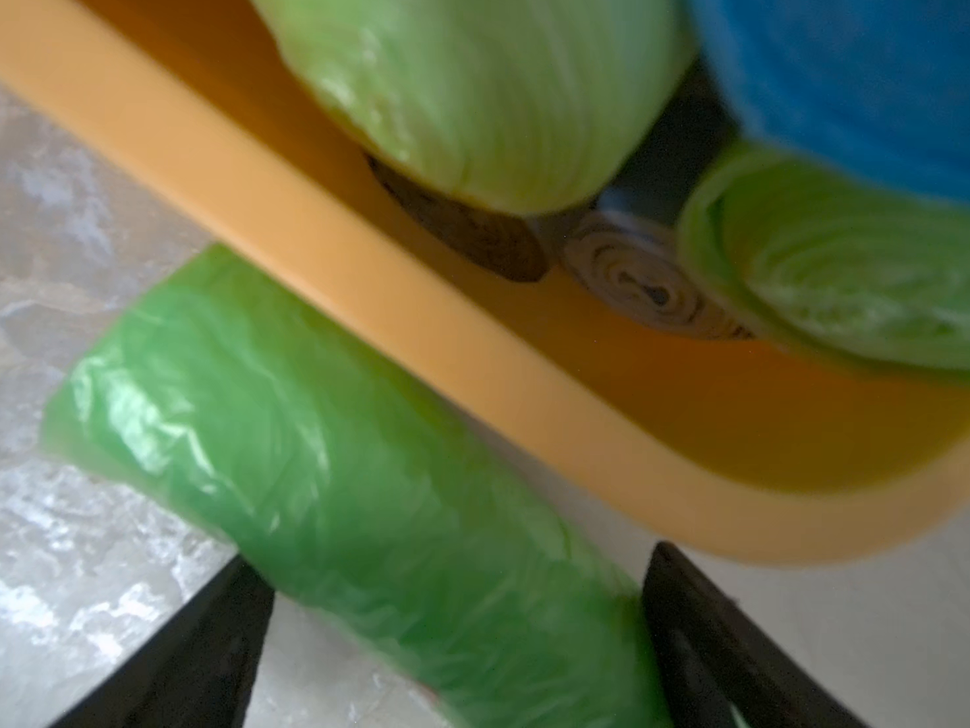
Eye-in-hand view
How far are the gripper fingertips from the storage box seen at (206, 111)?
A) 6 inches
B) 4 inches
C) 11 inches
B) 4 inches
which direction should the robot hand go, and how much, to face the green roll seen at (228, 405) straight on
A) right: 1 inch and down: 2 inches
B) right: 1 inch and up: 2 inches
C) left: 1 inch and down: 2 inches
D) left: 1 inch and up: 2 inches
D) left: 1 inch and up: 2 inches
